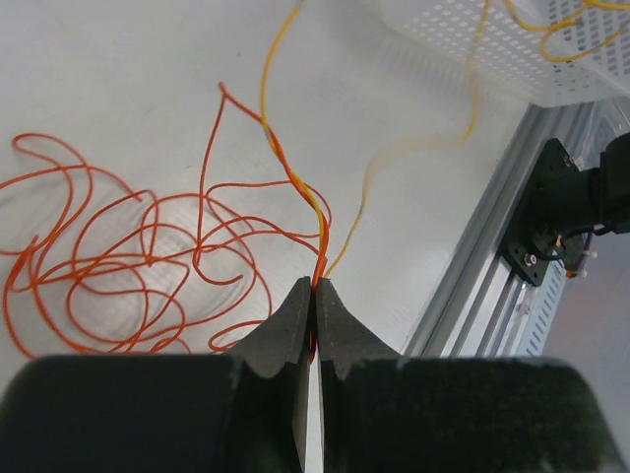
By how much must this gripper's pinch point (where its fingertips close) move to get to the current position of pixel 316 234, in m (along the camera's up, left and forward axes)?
(0.028, -0.012, 0.153)

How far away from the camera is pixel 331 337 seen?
0.09 m

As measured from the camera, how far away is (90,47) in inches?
9.57

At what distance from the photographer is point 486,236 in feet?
1.31

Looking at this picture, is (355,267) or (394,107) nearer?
(355,267)

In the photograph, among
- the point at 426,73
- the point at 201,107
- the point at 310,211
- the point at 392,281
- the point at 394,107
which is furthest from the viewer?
the point at 426,73

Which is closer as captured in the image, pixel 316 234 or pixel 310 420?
pixel 310 420

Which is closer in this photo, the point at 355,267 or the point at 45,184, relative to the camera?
the point at 45,184

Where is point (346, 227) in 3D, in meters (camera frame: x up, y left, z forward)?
(0.017, -0.035, 0.317)

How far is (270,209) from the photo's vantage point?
0.941 feet

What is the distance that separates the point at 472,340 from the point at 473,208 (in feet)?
0.44

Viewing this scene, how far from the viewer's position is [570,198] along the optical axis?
0.40m

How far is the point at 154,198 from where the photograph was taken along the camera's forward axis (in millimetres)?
250

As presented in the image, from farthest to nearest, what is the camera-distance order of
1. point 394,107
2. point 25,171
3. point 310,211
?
point 394,107, point 310,211, point 25,171

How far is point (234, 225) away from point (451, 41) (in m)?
0.29

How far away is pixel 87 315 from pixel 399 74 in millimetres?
331

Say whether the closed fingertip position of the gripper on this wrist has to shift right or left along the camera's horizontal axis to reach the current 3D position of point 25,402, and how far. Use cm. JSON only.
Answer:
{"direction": "left", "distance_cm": 2.2}

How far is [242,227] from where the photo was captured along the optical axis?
27.5cm

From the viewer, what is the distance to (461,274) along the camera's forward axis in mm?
377

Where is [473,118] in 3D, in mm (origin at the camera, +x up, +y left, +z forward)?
(142, -188, 417)

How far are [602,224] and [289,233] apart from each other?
0.33 metres

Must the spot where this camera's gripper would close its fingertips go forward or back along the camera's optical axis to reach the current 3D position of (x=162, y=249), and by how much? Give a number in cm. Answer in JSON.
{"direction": "forward", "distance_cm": 10.0}

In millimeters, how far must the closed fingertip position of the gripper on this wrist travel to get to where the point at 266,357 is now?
72

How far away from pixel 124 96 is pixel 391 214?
223 millimetres

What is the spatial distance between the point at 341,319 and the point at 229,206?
0.615 feet

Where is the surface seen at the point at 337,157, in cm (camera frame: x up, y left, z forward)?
(7.5, -2.8, 32.1)

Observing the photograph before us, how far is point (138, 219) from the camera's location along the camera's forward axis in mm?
244
